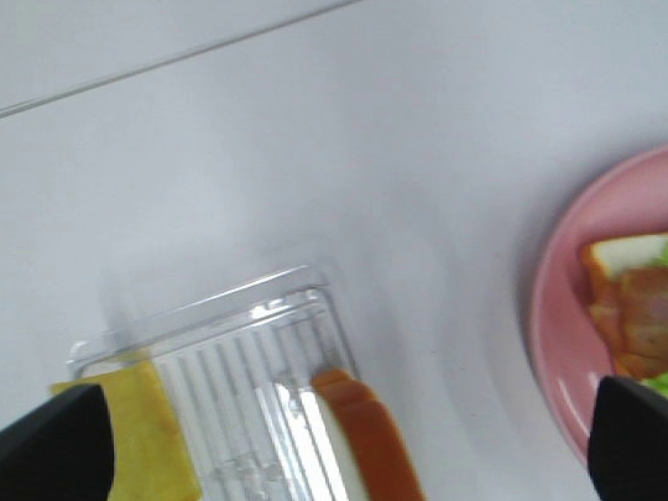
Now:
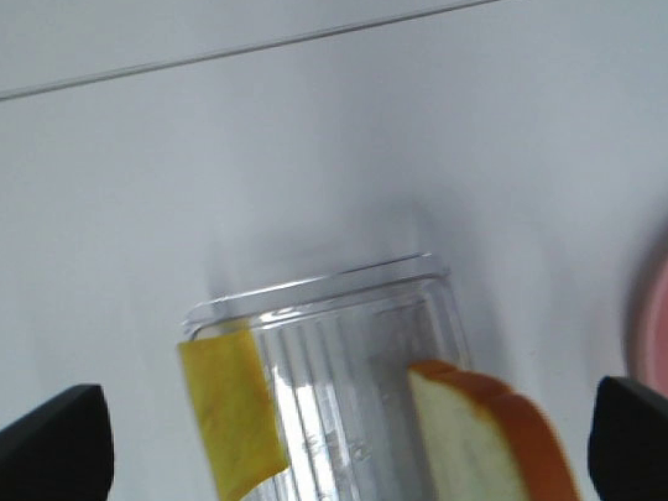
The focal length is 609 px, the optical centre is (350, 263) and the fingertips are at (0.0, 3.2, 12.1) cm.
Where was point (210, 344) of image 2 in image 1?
[106, 379]
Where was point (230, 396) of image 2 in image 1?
[131, 430]
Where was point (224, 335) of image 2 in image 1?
[122, 368]
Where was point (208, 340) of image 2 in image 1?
[102, 376]
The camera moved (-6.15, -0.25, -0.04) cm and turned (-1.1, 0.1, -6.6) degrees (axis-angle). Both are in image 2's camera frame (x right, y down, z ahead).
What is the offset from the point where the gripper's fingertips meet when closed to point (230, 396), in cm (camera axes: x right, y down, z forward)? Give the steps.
Same point in image 1: (131, 430)
Lens distortion: small
Corrected for the turn = (131, 430) rotated by (1.1, -0.1, 6.6) degrees = (114, 391)
Disparity in x = 114 - 230 = -116 px
Pixels from centre = 114 - 350 = -236 px
Depth = (focal length × move right - pixels from centre × move ahead) / disparity = (609 × (-6.15) - (-236) × (-0.04)) / (-116) = (-3745.35 - 9.44) / (-116) = -3754.79 / (-116) = 32.4 cm
Right of the camera = (x - centre x) × depth / focal length = (230 - 350) × 32.4 / 609 = -6.4 cm
Down from the camera = (y - centre y) × depth / focal length = (396 - 263) × 32.4 / 609 = 7.1 cm
From the fingertips = (right, down, depth) - fingertips = (-6.4, 7.1, 32.4) - (0.0, 3.2, 12.1) = (-6.4, 3.9, 20.3) cm
Between the fingers? no
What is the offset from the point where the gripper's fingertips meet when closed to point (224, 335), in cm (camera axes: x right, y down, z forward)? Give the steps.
Same point in image 1: (122, 368)
Lens distortion: small
Corrected for the turn = (122, 368) rotated by (1.1, -0.1, 6.6) degrees = (112, 329)
Disparity in x = 112 - 224 = -112 px
Pixels from centre = 112 - 350 = -238 px
Depth = (focal length × move right - pixels from centre × move ahead) / disparity = (609 × (-6.15) - (-238) × (-0.04)) / (-112) = (-3745.35 - 9.52) / (-112) = -3754.87 / (-112) = 33.5 cm
Right of the camera = (x - centre x) × depth / focal length = (224 - 350) × 33.5 / 609 = -6.9 cm
Down from the camera = (y - centre y) × depth / focal length = (335 - 263) × 33.5 / 609 = 4.0 cm
From the fingertips = (right, down, depth) - fingertips = (-6.9, 4.0, 33.5) - (0.0, 3.2, 12.1) = (-6.9, 0.8, 21.4) cm
Between the fingers? no
